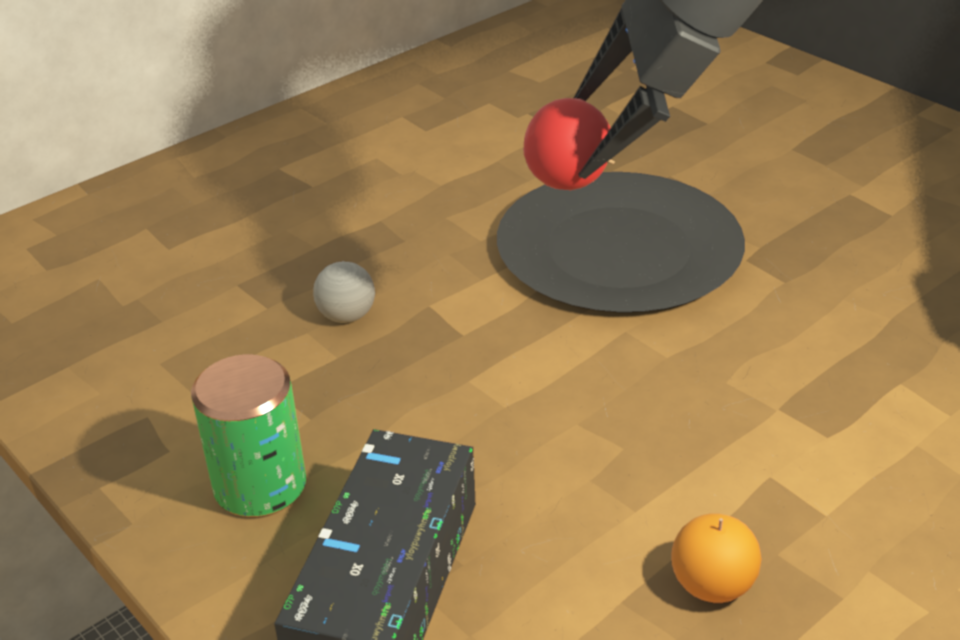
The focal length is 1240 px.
1. Report the depth value at the plate at [621, 242].
Approximately 1.2 metres.
2. In terms of distance from the camera, by what margin does the ball at [344, 292] exceed the can at [249, 434]?
Approximately 0.2 metres.
3. What is the depth value of the spot at pixel [635, 191]?
Approximately 1.3 metres.
4. how far away is the spot at pixel [237, 493] from the camera in this shot
Approximately 0.9 metres.
5. The spot at pixel [688, 258] — depth?
Approximately 1.2 metres.
6. Could you estimate how far the spot at pixel [673, 240] is from the camera?
Approximately 1.2 metres.
7. The spot at pixel [452, 206] — depth?
Approximately 1.3 metres.
